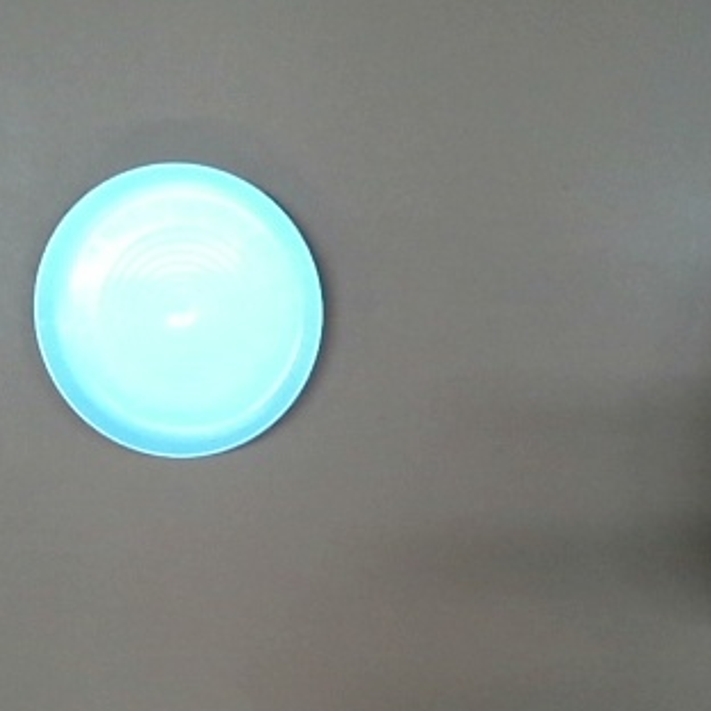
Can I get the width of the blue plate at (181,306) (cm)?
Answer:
Something like 18.5 cm.
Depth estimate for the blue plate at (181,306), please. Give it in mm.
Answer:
It's about 573 mm away.
